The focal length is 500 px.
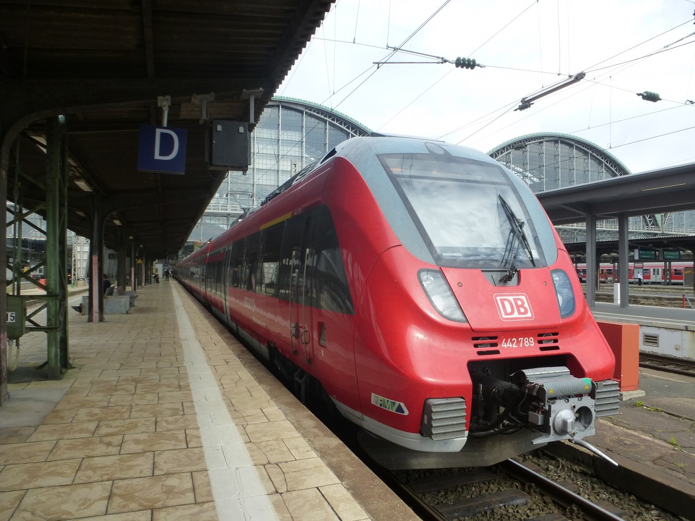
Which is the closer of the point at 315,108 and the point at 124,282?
the point at 124,282

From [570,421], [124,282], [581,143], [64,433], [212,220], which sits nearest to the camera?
[570,421]

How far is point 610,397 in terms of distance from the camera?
4.00 metres

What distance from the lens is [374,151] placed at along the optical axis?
476 cm

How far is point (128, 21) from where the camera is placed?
4.93 metres

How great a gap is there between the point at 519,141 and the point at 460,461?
74.1 m

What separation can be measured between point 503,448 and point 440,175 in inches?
96.3

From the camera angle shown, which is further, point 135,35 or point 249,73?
point 249,73

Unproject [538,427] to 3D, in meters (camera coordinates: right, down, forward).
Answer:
(1.38, 1.21, 3.60)

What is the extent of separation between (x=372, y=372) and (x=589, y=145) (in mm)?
86670

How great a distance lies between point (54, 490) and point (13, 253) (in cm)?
536

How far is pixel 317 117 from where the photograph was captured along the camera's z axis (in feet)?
199

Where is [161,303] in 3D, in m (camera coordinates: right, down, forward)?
(-8.80, 2.01, 23.59)

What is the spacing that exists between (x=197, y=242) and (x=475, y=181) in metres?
44.9

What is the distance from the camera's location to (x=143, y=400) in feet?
18.4

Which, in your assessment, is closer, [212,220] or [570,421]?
[570,421]

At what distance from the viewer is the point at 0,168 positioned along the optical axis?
531 centimetres

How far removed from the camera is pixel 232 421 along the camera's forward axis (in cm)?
478

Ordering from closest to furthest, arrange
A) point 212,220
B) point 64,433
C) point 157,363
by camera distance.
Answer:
point 64,433
point 157,363
point 212,220

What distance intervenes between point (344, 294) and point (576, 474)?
2.80 m

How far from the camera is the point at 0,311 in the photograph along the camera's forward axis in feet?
17.2

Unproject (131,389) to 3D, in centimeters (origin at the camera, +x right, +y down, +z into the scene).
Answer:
(-267, 160, 615)

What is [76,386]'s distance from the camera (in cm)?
635
